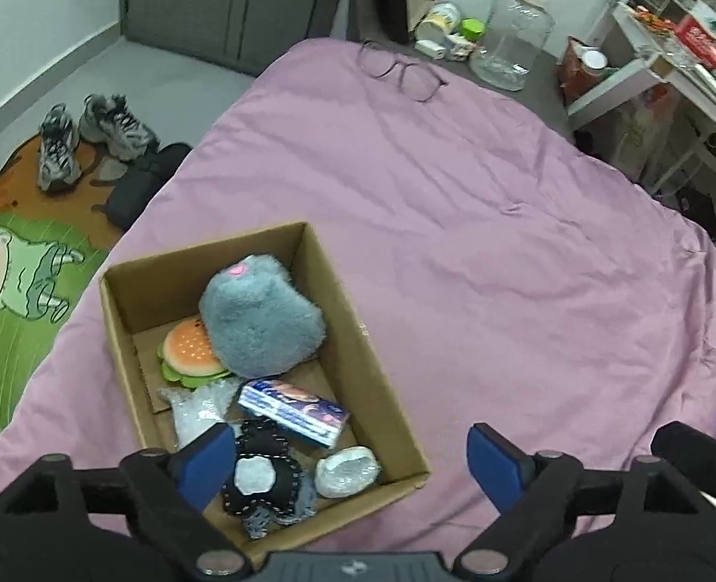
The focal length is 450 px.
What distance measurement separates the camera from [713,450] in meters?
0.116

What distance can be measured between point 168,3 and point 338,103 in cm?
112.8

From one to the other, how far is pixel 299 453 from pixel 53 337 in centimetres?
70.3

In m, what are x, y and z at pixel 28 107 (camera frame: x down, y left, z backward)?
(-0.583, 0.993, -1.019)

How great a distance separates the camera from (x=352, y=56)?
0.617 meters

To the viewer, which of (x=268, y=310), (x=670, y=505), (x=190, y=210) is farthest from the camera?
(x=190, y=210)

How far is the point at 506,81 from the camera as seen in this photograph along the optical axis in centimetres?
77.4

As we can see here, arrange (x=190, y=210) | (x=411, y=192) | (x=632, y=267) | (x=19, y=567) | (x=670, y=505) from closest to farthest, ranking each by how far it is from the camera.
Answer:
(x=19, y=567) → (x=670, y=505) → (x=190, y=210) → (x=411, y=192) → (x=632, y=267)

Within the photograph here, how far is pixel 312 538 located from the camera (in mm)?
226

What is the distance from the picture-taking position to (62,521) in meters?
0.058

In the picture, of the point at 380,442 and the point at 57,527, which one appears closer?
the point at 57,527

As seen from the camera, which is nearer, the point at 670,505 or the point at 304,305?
the point at 670,505

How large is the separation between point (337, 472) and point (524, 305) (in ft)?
0.910

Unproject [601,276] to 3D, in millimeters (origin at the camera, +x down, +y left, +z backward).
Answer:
(-23, -310, -517)

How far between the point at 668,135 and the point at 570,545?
122.1 centimetres

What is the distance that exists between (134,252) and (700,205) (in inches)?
54.75

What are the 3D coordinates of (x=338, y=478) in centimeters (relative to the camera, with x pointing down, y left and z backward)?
(12.7, 1.3, -28.8)

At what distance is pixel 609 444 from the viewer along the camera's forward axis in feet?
1.257

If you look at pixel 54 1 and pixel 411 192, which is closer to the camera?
pixel 411 192

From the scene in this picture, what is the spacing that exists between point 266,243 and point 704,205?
4.345 ft

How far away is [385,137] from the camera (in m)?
0.533

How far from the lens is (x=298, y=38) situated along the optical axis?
1.192m

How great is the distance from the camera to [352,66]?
1.982ft
